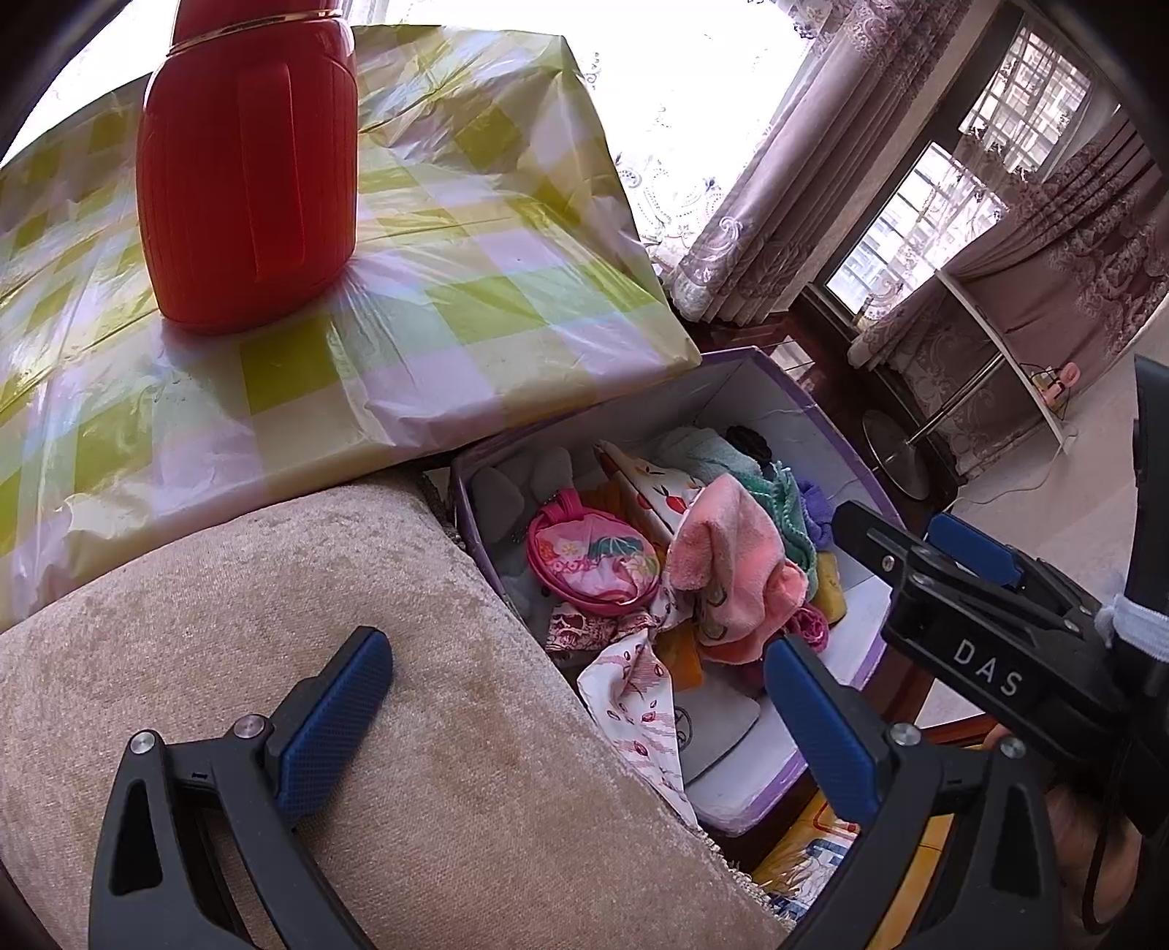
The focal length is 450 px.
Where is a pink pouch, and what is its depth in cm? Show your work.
Position in the image: (586, 555)
Edge pixels: (532, 522), (651, 596)
Size in pixels = √((651 - 532)² + (596 - 522)²) = 140 px
True size ≈ 7.2 cm
Distance from the camera = focal length × true size / size in pixels = 450 × 7.2 / 140 = 23.1 cm
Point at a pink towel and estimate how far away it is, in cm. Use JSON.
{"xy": [728, 549], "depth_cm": 20.8}
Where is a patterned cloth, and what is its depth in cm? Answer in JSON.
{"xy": [497, 294], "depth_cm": 24.6}
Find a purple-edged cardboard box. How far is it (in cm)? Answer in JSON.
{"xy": [736, 387], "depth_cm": 39.0}
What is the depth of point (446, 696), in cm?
10.3
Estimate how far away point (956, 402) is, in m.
1.18
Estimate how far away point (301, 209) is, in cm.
12.3
